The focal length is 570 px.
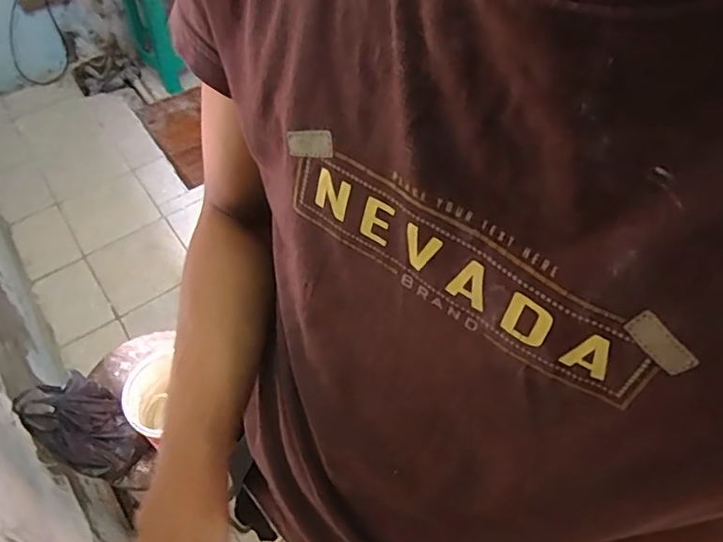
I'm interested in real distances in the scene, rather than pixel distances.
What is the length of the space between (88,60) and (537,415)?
108.04 inches

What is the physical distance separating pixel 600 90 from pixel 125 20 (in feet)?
8.58

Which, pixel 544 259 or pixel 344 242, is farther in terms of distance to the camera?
pixel 344 242

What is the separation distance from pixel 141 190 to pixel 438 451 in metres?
1.96

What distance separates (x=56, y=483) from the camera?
112.2 centimetres

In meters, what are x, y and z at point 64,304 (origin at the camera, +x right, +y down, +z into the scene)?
(-0.959, 0.109, 1.785)

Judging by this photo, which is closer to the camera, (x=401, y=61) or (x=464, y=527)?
(x=401, y=61)

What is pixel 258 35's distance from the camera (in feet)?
0.84

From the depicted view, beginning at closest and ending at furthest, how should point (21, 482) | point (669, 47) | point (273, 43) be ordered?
point (669, 47), point (273, 43), point (21, 482)

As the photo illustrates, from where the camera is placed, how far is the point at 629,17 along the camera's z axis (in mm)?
151

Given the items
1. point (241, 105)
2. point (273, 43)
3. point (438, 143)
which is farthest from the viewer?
point (241, 105)

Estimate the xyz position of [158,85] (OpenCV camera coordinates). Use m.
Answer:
(-0.916, -0.836, 2.513)

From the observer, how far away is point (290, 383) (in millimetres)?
380

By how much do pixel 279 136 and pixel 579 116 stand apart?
148mm

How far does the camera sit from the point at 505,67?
0.596ft

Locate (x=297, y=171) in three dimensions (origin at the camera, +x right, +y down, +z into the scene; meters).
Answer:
(-0.030, -0.047, 0.266)

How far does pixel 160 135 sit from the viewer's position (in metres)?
2.25

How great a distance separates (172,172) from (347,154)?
6.519 feet

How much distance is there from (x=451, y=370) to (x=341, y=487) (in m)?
0.15

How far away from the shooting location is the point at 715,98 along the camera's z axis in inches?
6.27

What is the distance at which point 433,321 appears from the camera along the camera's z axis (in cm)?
26.3

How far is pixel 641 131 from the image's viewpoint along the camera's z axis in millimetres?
172
